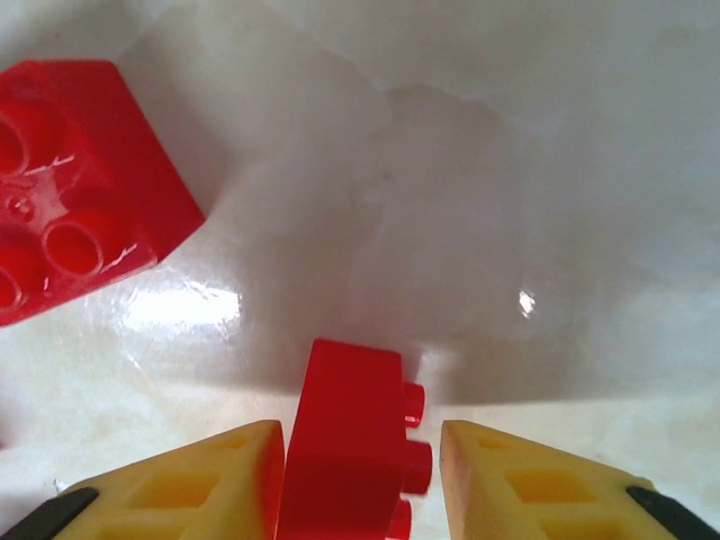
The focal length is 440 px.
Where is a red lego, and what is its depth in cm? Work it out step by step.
Position in the image: (98, 205)
Endpoints: (102, 61), (102, 286)
Size in pixels = 286 - 61 = 225 px
Physical size ≈ 3.6 cm
Depth = focal length · physical size / size in pixels = 440 · 3.6 / 225 = 7.0 cm
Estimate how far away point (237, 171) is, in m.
0.081
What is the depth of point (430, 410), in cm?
10.3
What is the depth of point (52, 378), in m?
0.105
